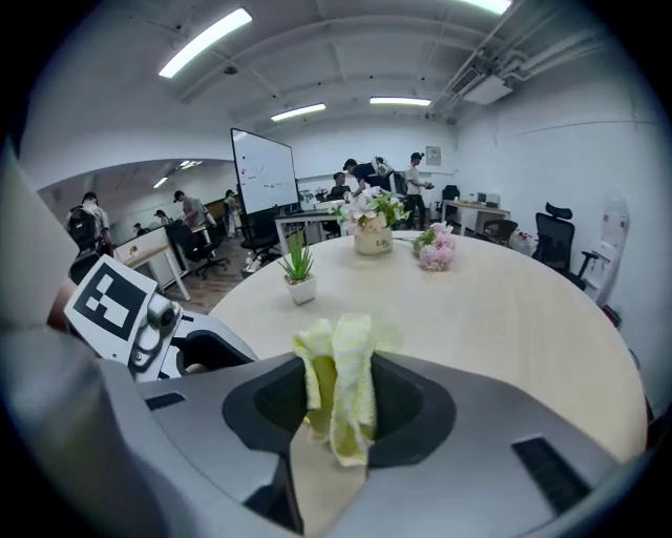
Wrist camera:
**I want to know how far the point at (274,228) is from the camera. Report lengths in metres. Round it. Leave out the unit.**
2.1

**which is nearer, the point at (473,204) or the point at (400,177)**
point at (400,177)

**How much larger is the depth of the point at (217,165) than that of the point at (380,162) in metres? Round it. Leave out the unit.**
1.5

